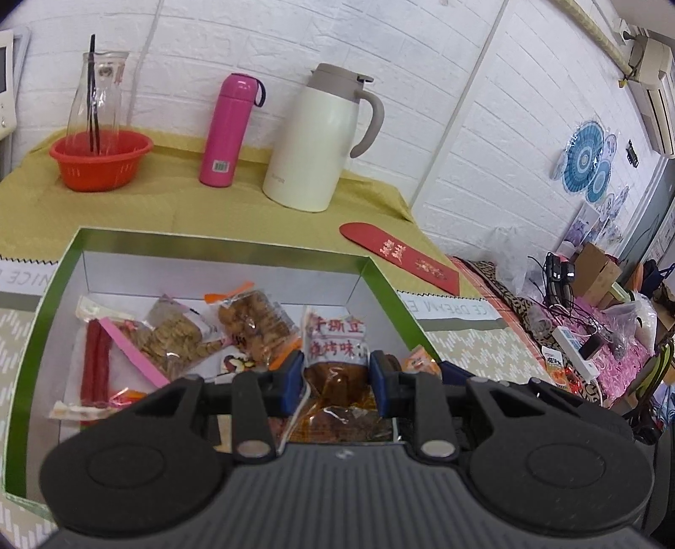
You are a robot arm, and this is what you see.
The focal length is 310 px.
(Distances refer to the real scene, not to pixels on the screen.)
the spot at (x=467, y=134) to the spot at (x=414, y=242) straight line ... 0.334m
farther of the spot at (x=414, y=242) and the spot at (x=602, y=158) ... the spot at (x=602, y=158)
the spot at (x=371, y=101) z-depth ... 0.437m
